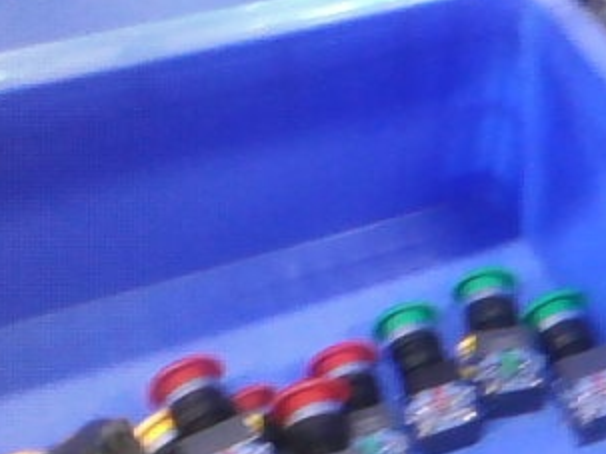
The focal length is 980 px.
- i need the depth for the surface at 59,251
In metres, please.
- 0.530 metres
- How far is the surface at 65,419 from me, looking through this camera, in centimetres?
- 52.2 centimetres
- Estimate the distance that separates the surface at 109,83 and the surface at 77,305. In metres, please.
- 0.151 metres
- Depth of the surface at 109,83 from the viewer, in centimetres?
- 46.5 centimetres
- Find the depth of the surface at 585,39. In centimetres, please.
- 46.4 centimetres
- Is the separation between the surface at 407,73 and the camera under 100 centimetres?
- Yes
